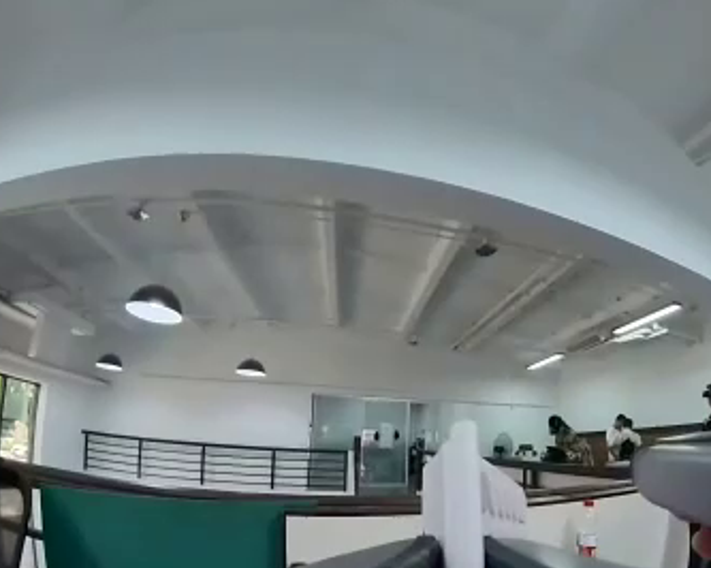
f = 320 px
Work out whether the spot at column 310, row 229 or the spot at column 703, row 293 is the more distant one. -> Between the spot at column 310, row 229 and the spot at column 703, row 293, the one lying at greater depth is the spot at column 310, row 229.
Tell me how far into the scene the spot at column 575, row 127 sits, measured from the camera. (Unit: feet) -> The distance from the camera to the spot at column 575, row 127 comes out to 5 ft.
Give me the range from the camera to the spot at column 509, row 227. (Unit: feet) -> In camera coordinates, the spot at column 509, row 227 has a depth of 4 ft.
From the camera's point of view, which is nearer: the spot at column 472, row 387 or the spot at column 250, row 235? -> Of the spot at column 472, row 387 and the spot at column 250, row 235, the lower depth value goes to the spot at column 250, row 235.
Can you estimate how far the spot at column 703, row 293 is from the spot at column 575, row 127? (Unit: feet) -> The vector from the spot at column 575, row 127 to the spot at column 703, row 293 has a length of 4 ft.
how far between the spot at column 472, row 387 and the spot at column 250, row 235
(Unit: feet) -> The vector from the spot at column 472, row 387 to the spot at column 250, row 235 has a length of 15 ft.
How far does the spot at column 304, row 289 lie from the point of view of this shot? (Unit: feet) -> Relative to the camera, the spot at column 304, row 289 sits at a depth of 17 ft.
